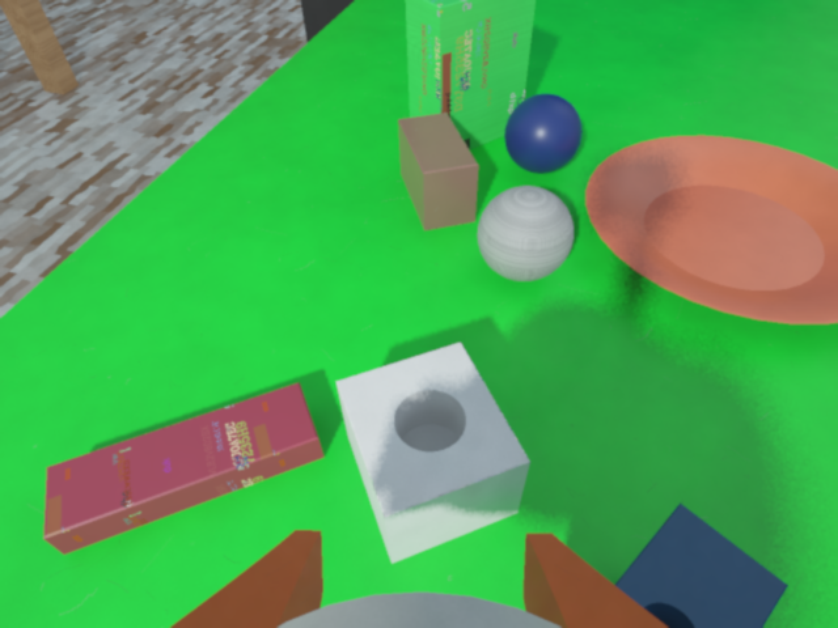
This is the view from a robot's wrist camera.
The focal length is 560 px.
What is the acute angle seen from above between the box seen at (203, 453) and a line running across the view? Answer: 23°
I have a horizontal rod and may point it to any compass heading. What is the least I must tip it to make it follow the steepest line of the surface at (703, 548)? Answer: 0°
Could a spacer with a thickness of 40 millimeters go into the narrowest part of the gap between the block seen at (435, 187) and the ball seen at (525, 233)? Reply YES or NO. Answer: NO
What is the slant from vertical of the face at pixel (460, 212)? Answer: 0°
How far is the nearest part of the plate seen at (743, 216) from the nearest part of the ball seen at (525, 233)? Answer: 21 millimeters
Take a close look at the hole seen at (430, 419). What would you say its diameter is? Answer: 30 millimeters
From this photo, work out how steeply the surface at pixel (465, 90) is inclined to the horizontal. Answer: 90°
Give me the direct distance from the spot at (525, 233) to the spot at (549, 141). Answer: 117 millimeters
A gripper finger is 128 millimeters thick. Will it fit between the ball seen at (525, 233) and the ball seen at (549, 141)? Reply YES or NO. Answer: NO
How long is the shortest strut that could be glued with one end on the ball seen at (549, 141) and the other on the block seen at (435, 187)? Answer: 41 millimeters
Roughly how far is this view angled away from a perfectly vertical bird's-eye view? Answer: 43°
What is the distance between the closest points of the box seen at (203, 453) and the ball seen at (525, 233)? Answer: 131 millimeters
